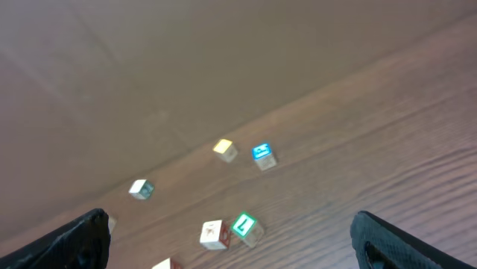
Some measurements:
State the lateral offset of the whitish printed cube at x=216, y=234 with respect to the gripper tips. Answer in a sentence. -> The off-center distance of the whitish printed cube at x=216, y=234 from the gripper centerline is 29mm to the left.
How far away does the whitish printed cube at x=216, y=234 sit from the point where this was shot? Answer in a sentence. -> From the lens, the whitish printed cube at x=216, y=234 is about 334mm away.
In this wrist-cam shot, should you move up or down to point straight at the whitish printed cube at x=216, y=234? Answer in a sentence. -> Seen from the hand camera, aiming at the whitish printed cube at x=216, y=234 calls for a shift down.
